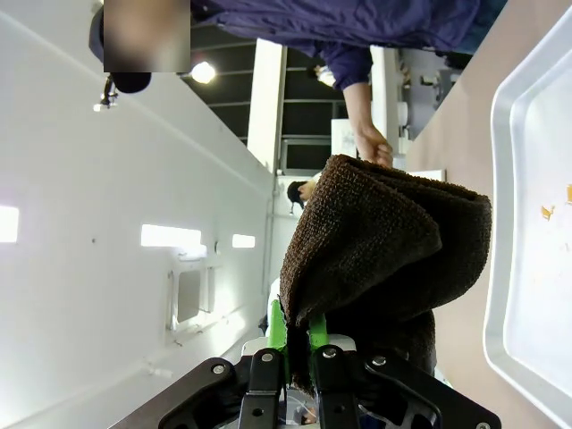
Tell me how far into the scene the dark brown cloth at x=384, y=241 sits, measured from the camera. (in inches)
It's roughly 4.2 in from the lens.
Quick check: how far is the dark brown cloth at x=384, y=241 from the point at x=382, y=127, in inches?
approx 79.3 in
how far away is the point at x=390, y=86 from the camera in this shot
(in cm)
Around 192.1 cm.
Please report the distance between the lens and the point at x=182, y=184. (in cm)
It's roughly 304.7 cm from the lens.
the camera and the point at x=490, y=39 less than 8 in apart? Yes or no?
no
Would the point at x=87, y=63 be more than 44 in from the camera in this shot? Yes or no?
yes
